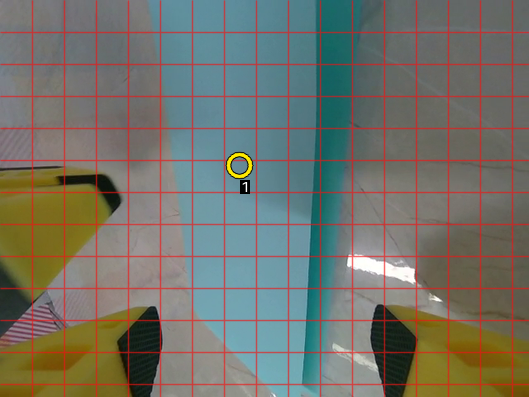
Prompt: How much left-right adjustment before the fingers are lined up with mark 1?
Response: 0.4 in left

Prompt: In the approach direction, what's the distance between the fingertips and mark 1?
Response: 2.4 in

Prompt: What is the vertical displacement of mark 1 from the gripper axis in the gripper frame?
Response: 1.0 in up

